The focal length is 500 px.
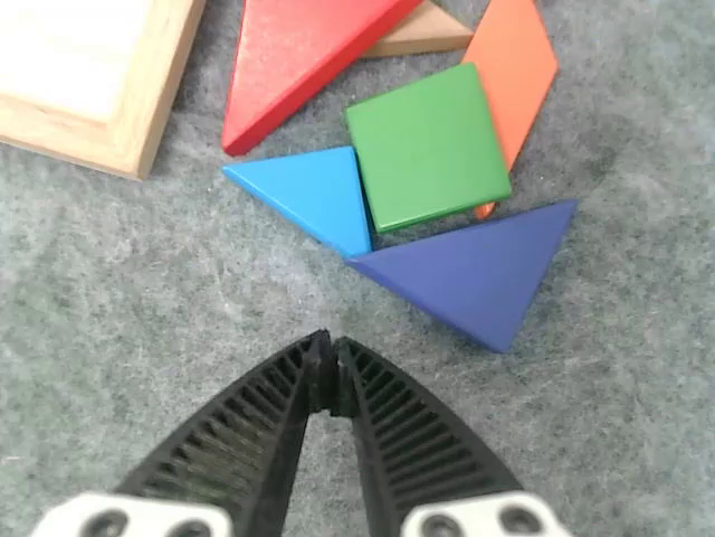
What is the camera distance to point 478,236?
0.128 meters

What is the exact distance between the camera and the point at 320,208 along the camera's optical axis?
12.8 centimetres

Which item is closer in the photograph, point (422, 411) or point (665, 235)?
point (422, 411)

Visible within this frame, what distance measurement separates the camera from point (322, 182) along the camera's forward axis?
128mm

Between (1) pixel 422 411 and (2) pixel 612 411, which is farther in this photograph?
(2) pixel 612 411

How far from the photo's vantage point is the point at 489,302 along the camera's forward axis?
0.128 metres

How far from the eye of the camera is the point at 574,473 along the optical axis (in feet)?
0.451

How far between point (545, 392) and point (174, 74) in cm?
13.1

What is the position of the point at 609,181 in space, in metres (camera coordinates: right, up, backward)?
(0.069, 0.025, -0.145)

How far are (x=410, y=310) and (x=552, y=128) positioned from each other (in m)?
0.067

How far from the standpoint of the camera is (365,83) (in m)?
0.142

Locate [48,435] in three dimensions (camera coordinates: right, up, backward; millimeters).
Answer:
(-80, -42, -127)

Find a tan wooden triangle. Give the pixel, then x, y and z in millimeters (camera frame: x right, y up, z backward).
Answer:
[418,35], at (13, 63, -136)

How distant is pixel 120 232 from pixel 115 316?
2.2cm

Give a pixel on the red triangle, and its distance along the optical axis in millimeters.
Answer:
[301, 57], 125 millimeters

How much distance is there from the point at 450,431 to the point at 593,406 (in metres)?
0.067

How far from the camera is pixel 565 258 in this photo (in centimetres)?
14.2

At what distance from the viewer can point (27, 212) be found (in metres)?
0.132

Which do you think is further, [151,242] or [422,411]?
[151,242]
